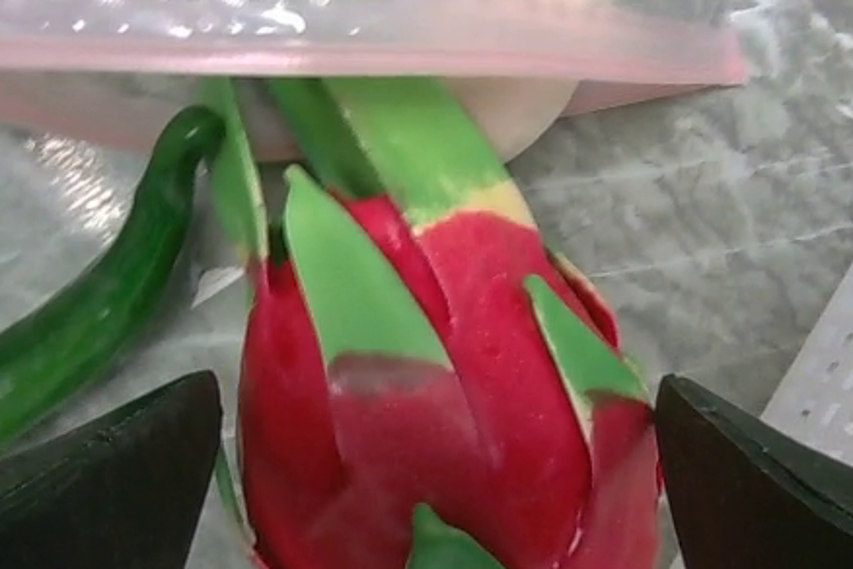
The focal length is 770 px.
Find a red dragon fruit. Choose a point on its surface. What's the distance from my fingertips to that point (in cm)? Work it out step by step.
Where the fingertips would meet: at (433, 393), depth ≈ 14.9 cm
Red dragon fruit: at (448, 462), depth ≈ 12.5 cm
Ahead = object depth - fingertip depth = 12.5 - 14.9 = -2.4 cm
Right of the fingertips ≈ 0.3 cm
Down from the fingertips ≈ 0.8 cm
Total distance = √(ahead² + right² + down²) = √((-2.4)² + 0.3² + 0.8²) = 2.5 cm
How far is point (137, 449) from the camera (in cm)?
11.3
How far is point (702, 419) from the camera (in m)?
0.121
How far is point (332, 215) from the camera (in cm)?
13.2
